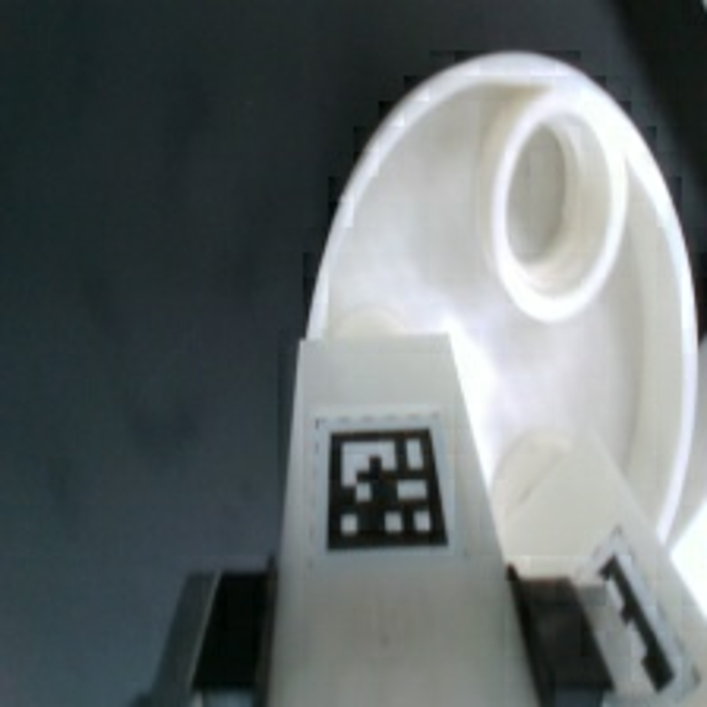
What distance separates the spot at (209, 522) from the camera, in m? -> Its depth is about 0.164 meters.
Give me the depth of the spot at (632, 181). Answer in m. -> Around 0.145 meters.
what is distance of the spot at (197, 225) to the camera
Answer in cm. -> About 15.0 centimeters from the camera.
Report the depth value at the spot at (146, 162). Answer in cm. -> Looks like 14.7 centimeters.
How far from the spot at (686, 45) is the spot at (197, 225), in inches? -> It's about 5.8 inches.
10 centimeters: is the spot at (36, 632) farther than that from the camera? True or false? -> True.
